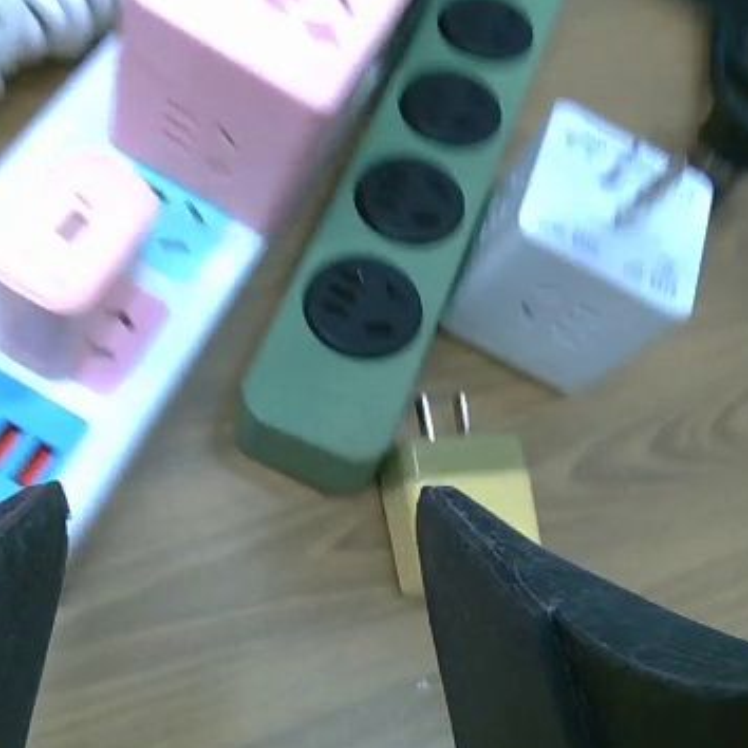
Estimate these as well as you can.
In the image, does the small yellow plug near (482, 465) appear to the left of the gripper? no
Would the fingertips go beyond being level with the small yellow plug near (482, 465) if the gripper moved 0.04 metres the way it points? no
